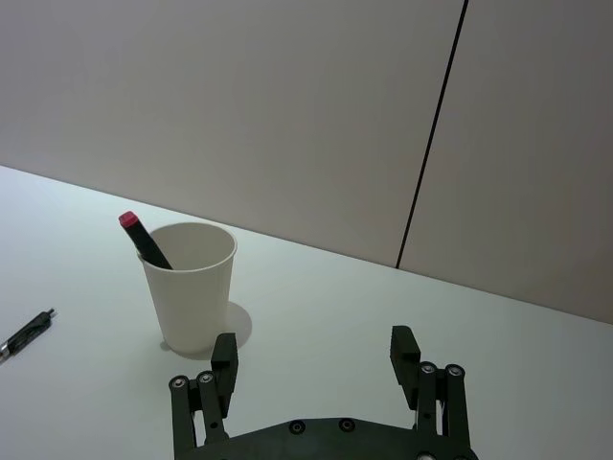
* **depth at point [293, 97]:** 0.485 m
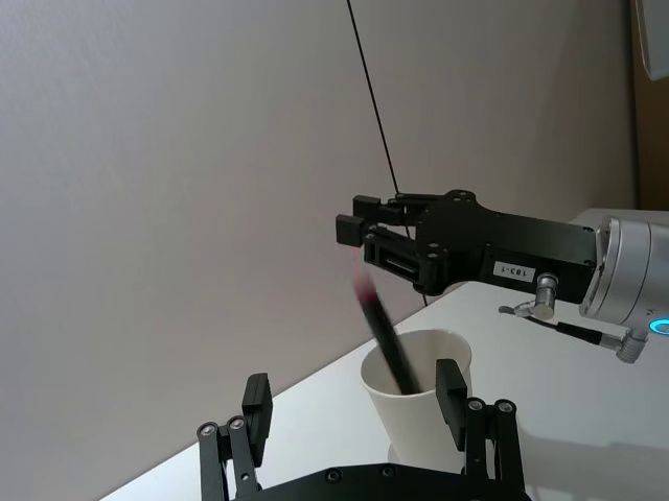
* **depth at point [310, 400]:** 0.488 m
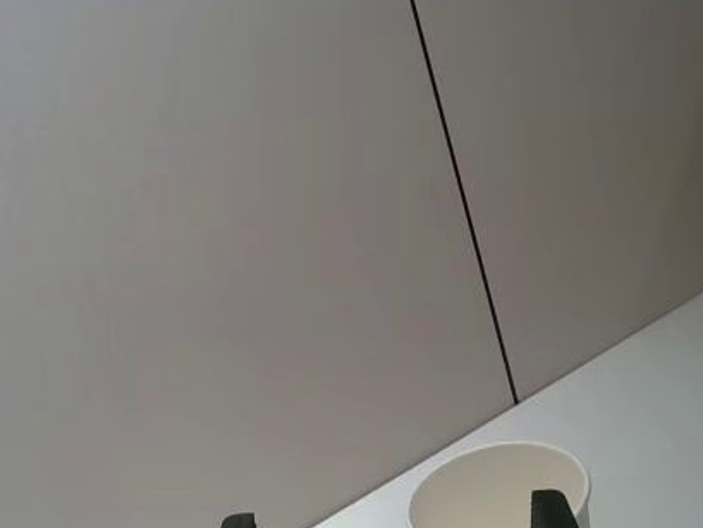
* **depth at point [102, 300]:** 0.440 m
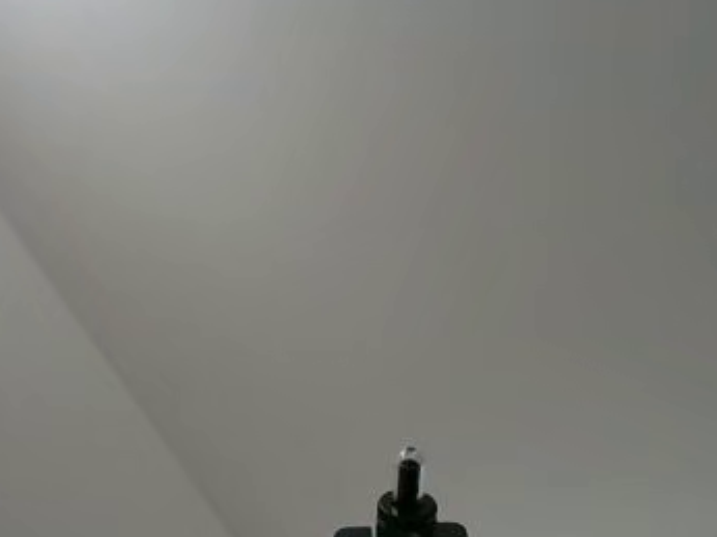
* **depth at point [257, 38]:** 0.621 m
